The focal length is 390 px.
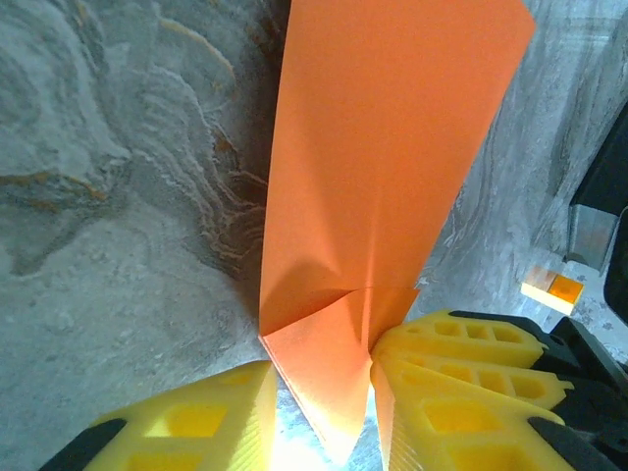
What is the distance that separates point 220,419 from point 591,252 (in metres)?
0.500

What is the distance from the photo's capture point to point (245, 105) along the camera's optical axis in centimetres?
7.2

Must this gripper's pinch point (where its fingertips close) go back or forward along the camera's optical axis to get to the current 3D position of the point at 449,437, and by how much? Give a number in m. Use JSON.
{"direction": "back", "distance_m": 0.035}

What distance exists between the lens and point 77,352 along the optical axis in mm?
67

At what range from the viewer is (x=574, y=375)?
0.146 m

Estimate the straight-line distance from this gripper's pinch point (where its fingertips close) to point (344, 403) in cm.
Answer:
7.0

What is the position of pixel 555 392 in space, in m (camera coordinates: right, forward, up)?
(0.076, 0.122, -0.050)

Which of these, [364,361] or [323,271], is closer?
[323,271]

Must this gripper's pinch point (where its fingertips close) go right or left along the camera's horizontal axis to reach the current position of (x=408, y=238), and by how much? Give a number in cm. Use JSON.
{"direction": "right", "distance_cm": 3.1}

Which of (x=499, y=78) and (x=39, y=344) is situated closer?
(x=39, y=344)

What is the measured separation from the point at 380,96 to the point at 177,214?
0.189 feet

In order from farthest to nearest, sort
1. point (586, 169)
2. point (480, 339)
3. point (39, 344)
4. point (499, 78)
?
point (586, 169) → point (480, 339) → point (499, 78) → point (39, 344)

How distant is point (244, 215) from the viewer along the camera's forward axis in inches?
3.24

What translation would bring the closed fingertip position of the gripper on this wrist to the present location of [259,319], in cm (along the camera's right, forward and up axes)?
(-1.7, 0.6, 1.4)

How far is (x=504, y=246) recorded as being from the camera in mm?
250

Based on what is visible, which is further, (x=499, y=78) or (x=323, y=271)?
(x=499, y=78)

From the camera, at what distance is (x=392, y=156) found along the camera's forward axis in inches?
4.31

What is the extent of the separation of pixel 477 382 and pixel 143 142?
125 millimetres

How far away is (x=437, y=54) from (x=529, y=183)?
164 mm

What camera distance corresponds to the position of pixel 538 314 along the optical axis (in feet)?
1.720

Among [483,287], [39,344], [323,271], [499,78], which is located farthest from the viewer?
[483,287]

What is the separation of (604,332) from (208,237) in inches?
30.69

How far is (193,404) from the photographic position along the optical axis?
0.230 ft

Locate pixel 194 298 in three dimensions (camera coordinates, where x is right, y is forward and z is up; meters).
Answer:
(-0.026, 0.082, -0.013)

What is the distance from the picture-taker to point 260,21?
6.7 cm

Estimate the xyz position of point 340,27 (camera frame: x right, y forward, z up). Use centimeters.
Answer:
(0.5, 7.9, 4.3)

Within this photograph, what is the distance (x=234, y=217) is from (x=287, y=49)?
0.034m
